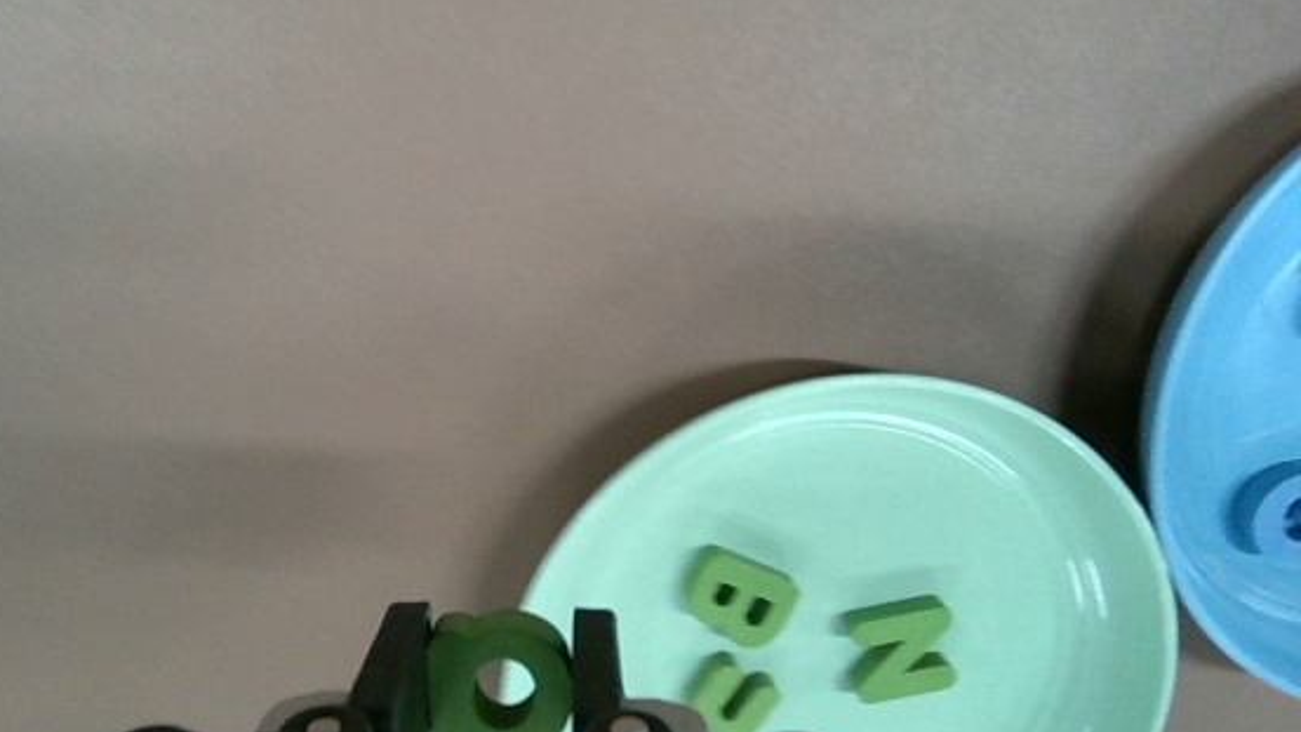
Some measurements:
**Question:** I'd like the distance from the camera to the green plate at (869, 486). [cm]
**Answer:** Relative to the camera, the green plate at (869, 486) sits at a depth of 26.9 cm.

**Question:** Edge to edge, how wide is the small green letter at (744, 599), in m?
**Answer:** The width of the small green letter at (744, 599) is 0.032 m.

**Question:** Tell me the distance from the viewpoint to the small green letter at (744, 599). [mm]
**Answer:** The small green letter at (744, 599) has a depth from the camera of 267 mm.

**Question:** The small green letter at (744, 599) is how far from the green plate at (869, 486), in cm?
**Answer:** Measured point to point, the green plate at (869, 486) and the small green letter at (744, 599) are 5.0 cm apart.

